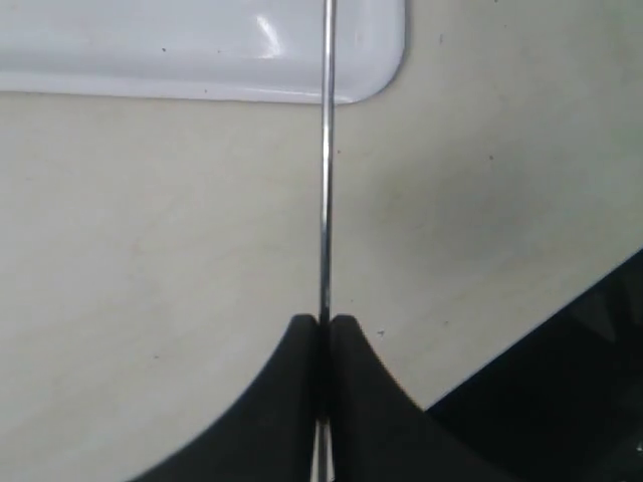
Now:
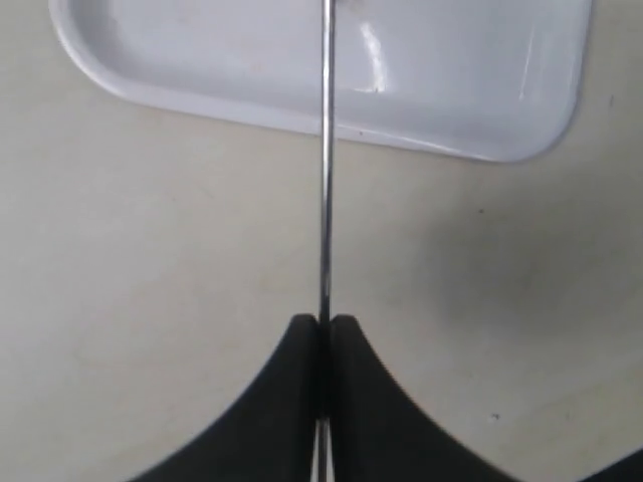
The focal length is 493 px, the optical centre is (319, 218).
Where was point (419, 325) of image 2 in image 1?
[298, 263]
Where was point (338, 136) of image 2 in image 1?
[186, 96]
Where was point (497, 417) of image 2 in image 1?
[382, 333]
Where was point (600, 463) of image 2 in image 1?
[483, 359]
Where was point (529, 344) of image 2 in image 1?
[402, 264]
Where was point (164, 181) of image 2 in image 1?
[16, 160]
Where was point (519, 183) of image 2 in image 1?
[368, 121]
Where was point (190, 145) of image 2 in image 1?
[37, 122]
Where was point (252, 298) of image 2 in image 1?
[129, 261]
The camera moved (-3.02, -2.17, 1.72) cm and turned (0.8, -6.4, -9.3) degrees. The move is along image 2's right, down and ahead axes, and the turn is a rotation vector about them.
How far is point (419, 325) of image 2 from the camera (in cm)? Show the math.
Match in image 1: (298, 263)
Lens distortion: small
Corrected for the turn = (298, 263) rotated by (-0.8, 6.4, 9.3) degrees = (345, 270)
Shift in x = 345 - 419 = -74 px
Pixels from centre = 345 - 319 = 26 px
Depth = (focal length * move right - pixels from centre * move ahead) / shift = (493 * (-3.02) - 26 * 1.72) / (-74) = (-1488.86 - 44.72) / (-74) = -1533.58 / (-74) = 20.7 cm
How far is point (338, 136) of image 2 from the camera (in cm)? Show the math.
Match in image 1: (186, 96)
Lens distortion: small
Corrected for the turn = (186, 96) rotated by (-0.8, 6.4, 9.3) degrees = (264, 91)
Shift in x = 264 - 338 = -74 px
Pixels from centre = 264 - 319 = -55 px
Depth = (focal length * move right - pixels from centre * move ahead) / shift = (493 * (-3.02) - (-55) * 1.72) / (-74) = (-1488.86 - (-94.6)) / (-74) = -1394.26 / (-74) = 18.8 cm
